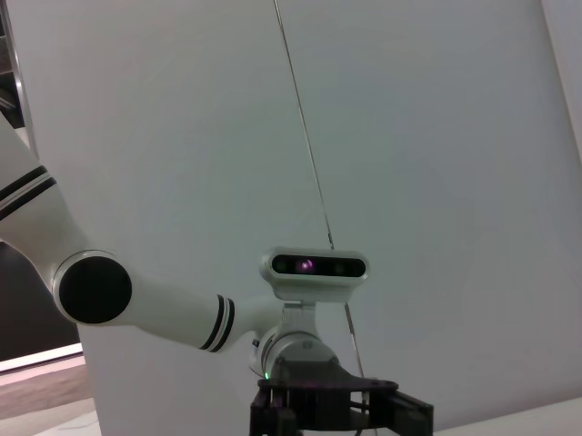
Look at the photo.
Measured from the camera, pixel (20,17) is 27.3 inches away.
Relative to the camera, pixel (441,287) sits at a depth of 31.8 inches.
The camera is separated from pixel (130,42) by 27.9 inches.
Comparing how far pixel (75,361) and pixel (273,231) are from the camera, the nearer is pixel (273,231).
In the real scene, pixel (421,69) and pixel (441,287) are separated by 12.6 inches, point to point.
The distance between the camera and pixel (539,94) comes out to 34.0 inches.
